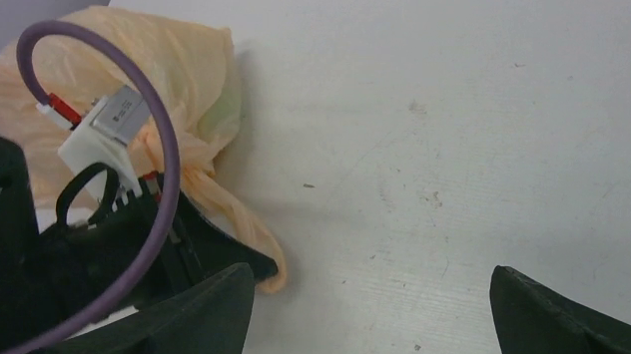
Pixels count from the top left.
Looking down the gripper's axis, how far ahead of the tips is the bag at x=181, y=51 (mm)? About 293 mm, forward only.
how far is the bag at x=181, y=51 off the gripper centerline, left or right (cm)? Maybe 17.9 cm to the left.
